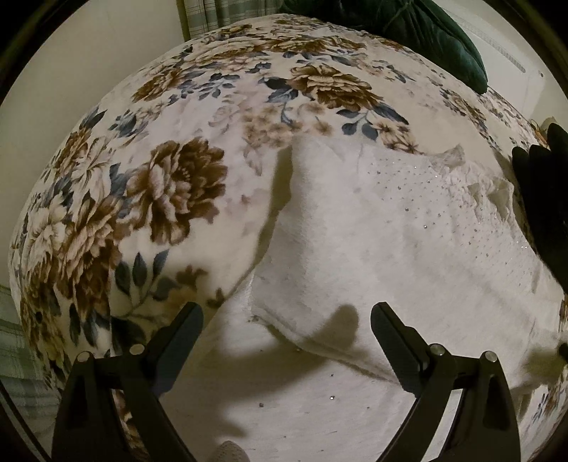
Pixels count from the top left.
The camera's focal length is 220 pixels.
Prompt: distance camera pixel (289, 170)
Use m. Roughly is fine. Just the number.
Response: 0.21

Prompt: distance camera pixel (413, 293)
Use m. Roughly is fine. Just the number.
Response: 0.16

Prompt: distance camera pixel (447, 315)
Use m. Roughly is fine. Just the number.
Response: 0.15

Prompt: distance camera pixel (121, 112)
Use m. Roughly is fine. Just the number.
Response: 0.28

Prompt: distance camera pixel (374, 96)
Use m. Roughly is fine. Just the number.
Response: 0.28

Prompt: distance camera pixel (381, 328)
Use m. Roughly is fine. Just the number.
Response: 0.10

